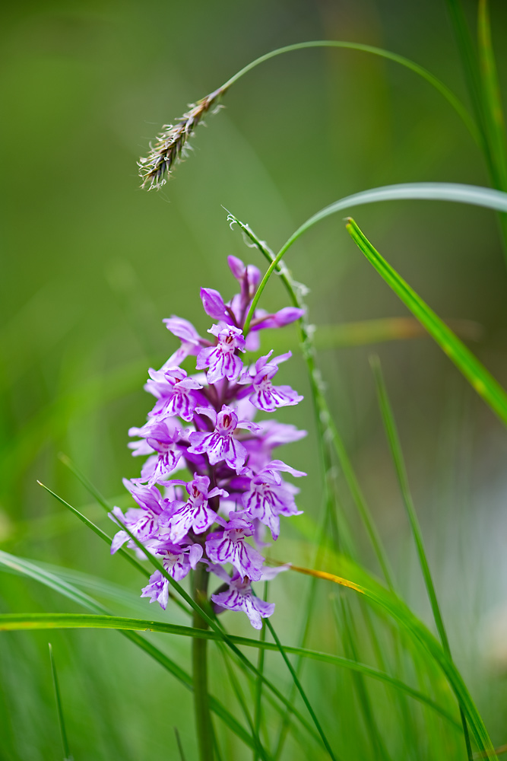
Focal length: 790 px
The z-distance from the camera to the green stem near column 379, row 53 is 6.5 in.
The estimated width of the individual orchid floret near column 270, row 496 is 0.6 in.
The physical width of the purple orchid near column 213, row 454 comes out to 1.3 in.
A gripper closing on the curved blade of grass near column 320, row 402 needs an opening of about 0.1 in.
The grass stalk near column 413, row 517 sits 6.4 in from the camera.
